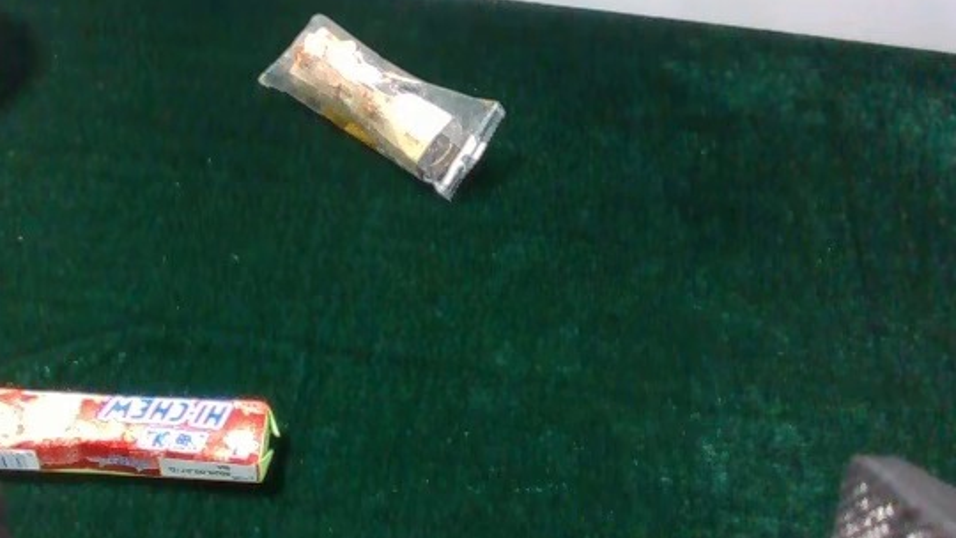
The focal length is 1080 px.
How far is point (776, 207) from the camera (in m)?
0.551
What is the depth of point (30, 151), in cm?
55.1
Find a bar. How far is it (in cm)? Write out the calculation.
Pixel: (103, 432)
Edge pixels: (102, 473), (106, 395)
Apparent size = √((106 − 102)² + (473 − 395)²) = 78 px
Physical size ≈ 3.0 cm
Depth = focal length × physical size ÷ apparent size = 1080 × 3.0 ÷ 78 = 41.5 cm
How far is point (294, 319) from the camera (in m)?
0.485
